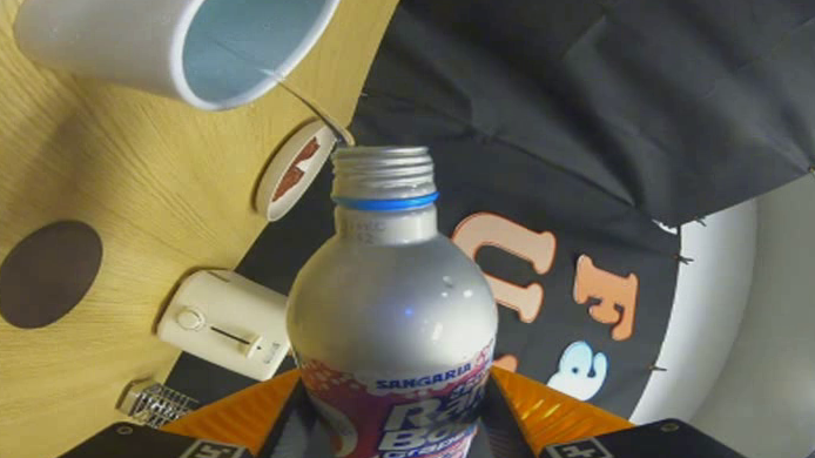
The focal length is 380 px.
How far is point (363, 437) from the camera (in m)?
0.107
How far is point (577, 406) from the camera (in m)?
0.098
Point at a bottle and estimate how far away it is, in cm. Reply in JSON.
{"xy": [390, 297], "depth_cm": 9.3}
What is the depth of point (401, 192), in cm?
9.3
